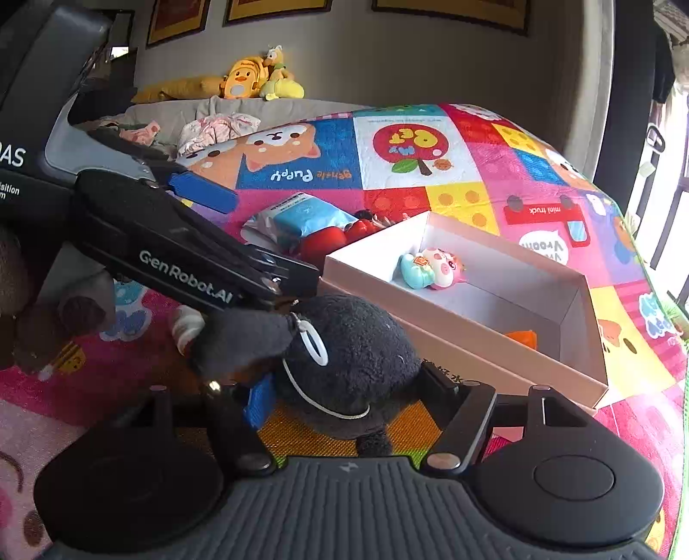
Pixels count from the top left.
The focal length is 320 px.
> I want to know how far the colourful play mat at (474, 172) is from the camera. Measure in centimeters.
46.9
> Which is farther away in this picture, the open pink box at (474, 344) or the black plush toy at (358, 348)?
open pink box
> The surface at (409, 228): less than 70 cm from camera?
Yes
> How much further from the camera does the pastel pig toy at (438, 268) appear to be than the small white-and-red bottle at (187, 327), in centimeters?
12.2
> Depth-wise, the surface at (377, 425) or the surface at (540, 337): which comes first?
surface at (377, 425)
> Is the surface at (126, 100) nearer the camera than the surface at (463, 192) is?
No
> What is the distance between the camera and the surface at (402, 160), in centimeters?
49.2
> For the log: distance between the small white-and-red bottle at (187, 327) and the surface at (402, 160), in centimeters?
42.9
